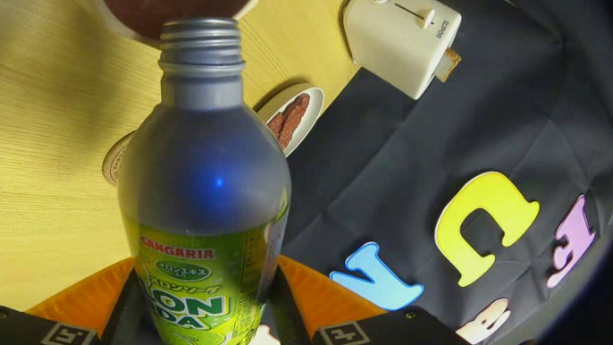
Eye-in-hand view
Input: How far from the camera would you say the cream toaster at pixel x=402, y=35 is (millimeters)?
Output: 377 mm
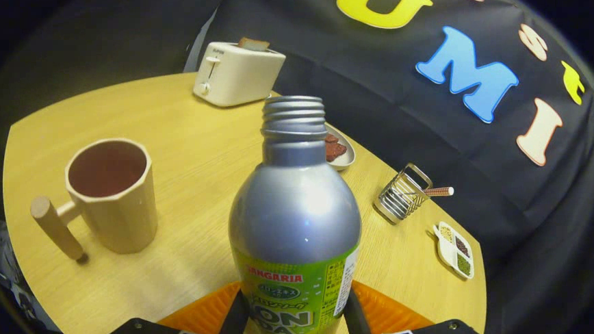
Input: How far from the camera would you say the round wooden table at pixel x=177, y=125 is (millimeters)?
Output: 418 mm
